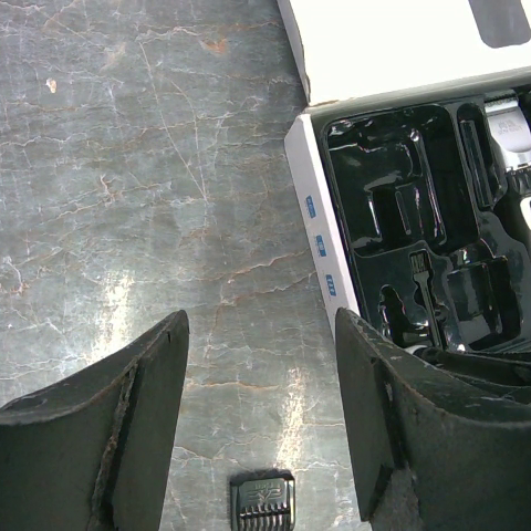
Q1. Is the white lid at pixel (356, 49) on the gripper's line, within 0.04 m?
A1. No.

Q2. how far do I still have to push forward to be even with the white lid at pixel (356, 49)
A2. Roughly 0.219 m.

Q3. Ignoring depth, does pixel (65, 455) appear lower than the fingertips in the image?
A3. Yes.

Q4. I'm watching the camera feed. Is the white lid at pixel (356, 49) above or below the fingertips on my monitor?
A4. Above.

